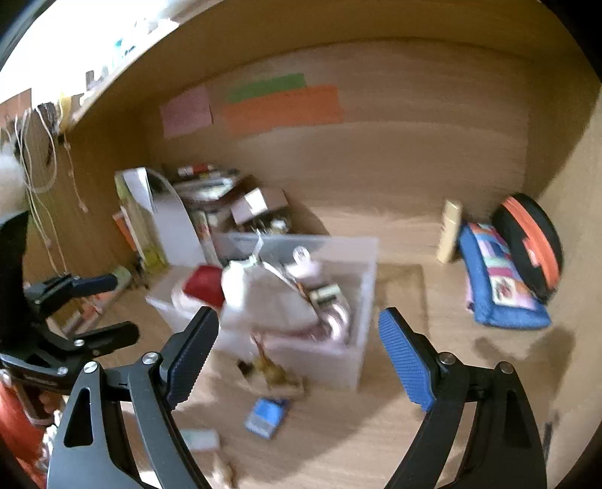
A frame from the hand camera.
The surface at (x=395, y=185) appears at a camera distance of 0.337 metres.
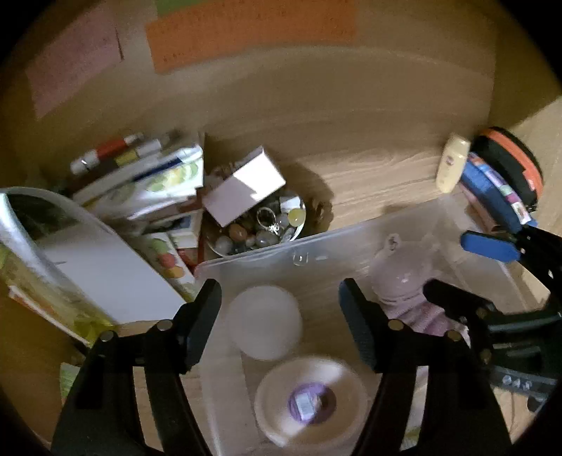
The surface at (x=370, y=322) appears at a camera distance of 0.077 metres.
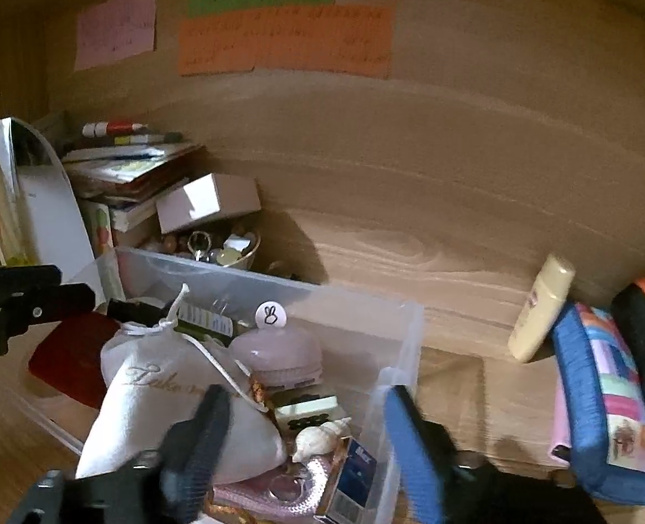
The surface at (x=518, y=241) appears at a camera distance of 0.276 metres.
